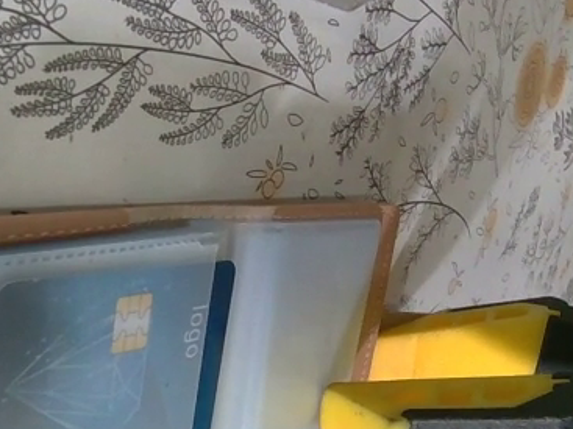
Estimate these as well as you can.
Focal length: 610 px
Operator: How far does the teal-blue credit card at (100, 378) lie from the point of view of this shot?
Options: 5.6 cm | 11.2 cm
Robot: 11.2 cm
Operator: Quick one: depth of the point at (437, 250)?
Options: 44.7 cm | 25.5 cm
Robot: 25.5 cm
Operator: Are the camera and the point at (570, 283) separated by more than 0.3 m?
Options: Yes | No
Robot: Yes
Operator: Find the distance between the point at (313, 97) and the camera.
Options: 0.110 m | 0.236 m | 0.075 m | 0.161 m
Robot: 0.161 m
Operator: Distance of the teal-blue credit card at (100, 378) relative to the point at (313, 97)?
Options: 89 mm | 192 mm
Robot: 89 mm
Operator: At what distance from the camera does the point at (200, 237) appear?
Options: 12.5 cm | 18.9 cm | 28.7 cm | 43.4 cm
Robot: 12.5 cm
